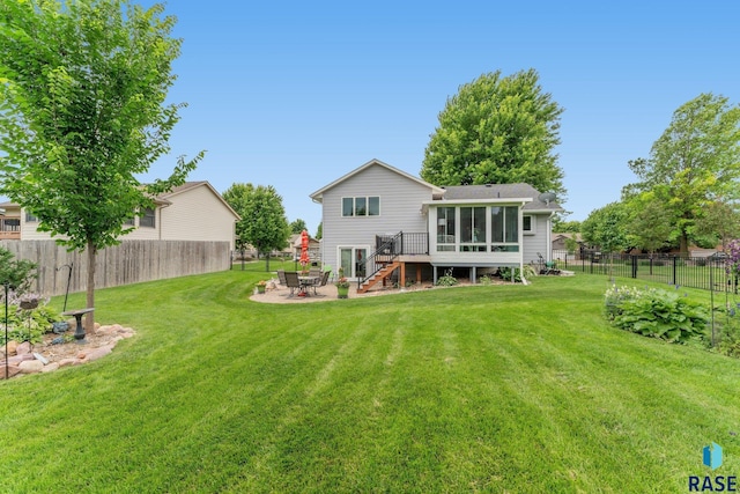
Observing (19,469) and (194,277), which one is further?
(194,277)

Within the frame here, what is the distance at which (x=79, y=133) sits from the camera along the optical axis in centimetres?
504

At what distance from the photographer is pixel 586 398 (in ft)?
10.8

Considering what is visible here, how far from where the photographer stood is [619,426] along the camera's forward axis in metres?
2.80

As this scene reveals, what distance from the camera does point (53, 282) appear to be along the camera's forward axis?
409 inches

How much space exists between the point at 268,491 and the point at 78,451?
1.91 meters

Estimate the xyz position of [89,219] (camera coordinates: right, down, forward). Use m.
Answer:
(-5.18, -0.51, 5.39)

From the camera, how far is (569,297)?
877cm

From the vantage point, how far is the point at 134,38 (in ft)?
18.7

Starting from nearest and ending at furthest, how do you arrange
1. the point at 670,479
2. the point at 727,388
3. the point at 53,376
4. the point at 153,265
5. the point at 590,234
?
the point at 670,479, the point at 727,388, the point at 53,376, the point at 153,265, the point at 590,234

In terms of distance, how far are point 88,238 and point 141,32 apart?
13.7 feet

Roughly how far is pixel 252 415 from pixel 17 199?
5.68 m

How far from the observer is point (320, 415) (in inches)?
121

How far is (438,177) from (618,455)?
88.0ft

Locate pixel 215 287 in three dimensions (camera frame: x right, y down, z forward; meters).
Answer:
(-6.87, 1.80, 12.98)

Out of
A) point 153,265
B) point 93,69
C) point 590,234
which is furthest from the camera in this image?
point 590,234

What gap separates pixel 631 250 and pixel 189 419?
5321 centimetres

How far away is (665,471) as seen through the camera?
226 centimetres

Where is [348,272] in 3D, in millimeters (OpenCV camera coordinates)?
(-1169, 1390, 15945)

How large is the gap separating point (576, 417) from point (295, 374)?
3.34 m

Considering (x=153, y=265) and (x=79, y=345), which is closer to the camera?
(x=79, y=345)

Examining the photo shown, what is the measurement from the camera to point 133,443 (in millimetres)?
2695

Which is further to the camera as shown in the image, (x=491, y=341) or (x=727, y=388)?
(x=491, y=341)
